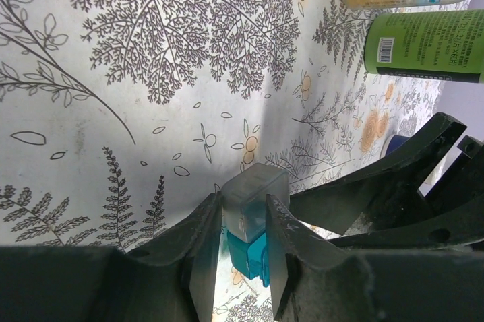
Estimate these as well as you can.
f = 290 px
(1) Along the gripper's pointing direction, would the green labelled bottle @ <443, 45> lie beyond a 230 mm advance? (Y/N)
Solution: N
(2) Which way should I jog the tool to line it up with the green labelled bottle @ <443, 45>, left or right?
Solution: right
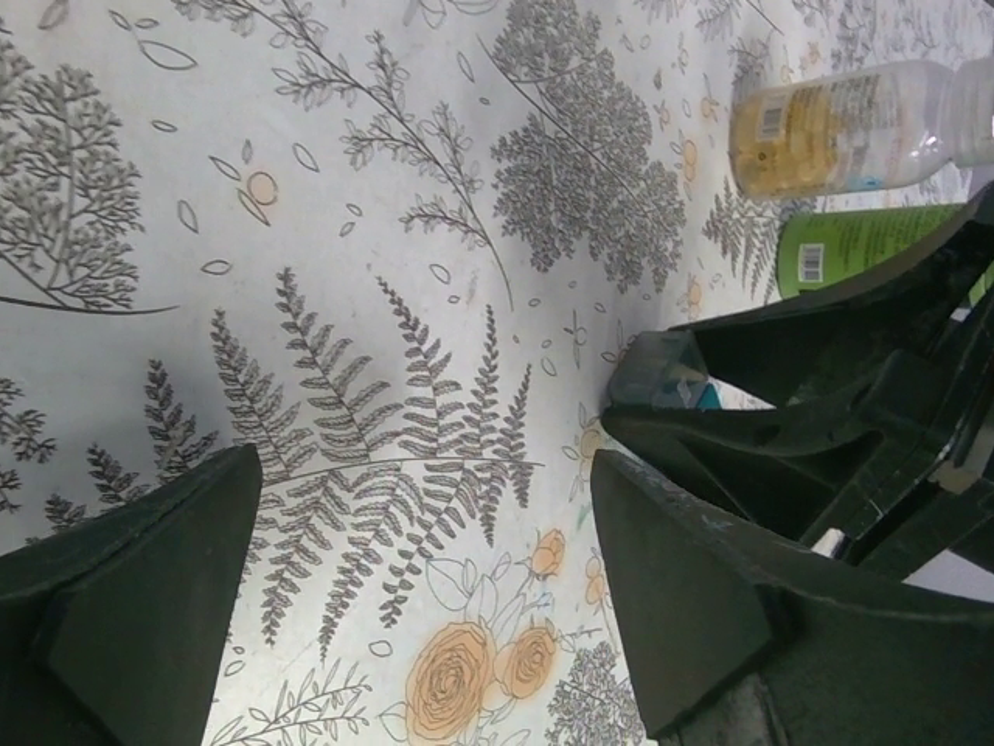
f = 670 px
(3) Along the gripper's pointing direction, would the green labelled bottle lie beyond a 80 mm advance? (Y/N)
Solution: Y
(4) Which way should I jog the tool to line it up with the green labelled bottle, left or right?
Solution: right
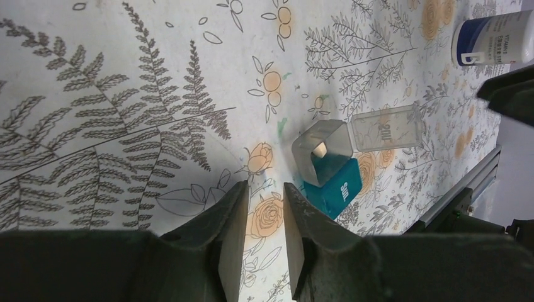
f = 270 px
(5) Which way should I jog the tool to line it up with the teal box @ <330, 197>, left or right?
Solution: right
